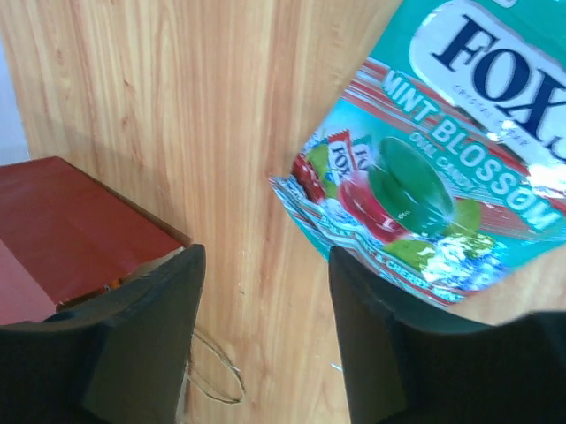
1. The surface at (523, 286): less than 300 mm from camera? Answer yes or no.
yes
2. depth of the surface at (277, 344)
31.2 cm
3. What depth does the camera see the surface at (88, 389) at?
6.1 cm
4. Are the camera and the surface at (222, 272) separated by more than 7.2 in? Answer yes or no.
yes
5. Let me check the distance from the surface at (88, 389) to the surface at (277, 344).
26.9 cm
